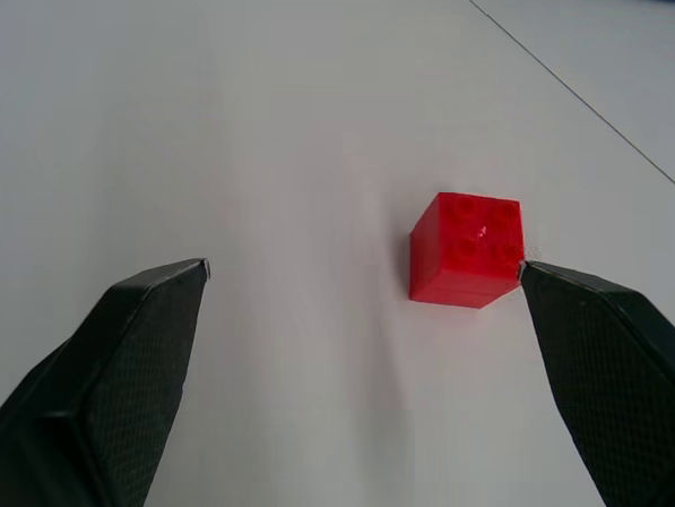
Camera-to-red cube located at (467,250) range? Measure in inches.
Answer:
approximately 5.8 inches
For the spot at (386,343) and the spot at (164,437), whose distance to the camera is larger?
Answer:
the spot at (386,343)
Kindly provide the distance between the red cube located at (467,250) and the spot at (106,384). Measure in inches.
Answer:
approximately 4.6 inches
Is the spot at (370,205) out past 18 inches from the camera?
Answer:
no
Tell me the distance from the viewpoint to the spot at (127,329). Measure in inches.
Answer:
approximately 2.5 inches
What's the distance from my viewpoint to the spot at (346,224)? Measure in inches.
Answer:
approximately 7.4 inches
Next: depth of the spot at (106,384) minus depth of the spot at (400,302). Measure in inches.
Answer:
approximately -4.6 inches
